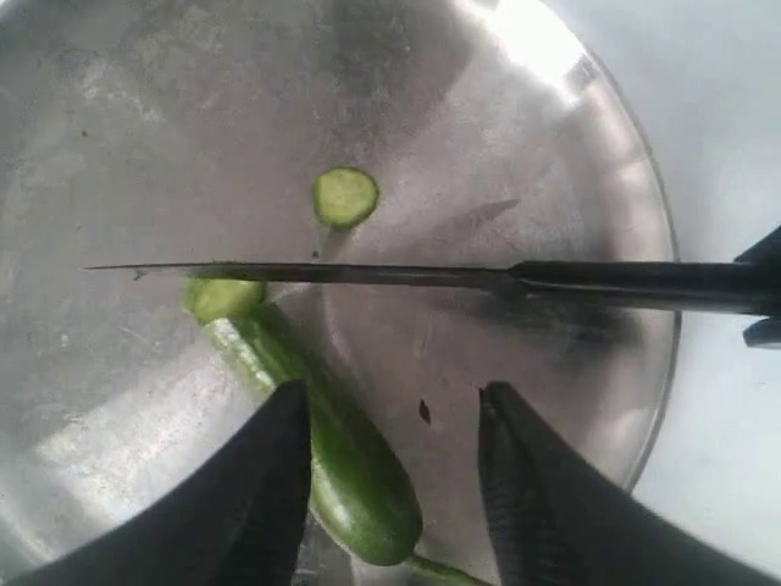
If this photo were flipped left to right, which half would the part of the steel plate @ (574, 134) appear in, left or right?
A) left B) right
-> A)
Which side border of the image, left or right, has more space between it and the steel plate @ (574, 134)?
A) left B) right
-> A)
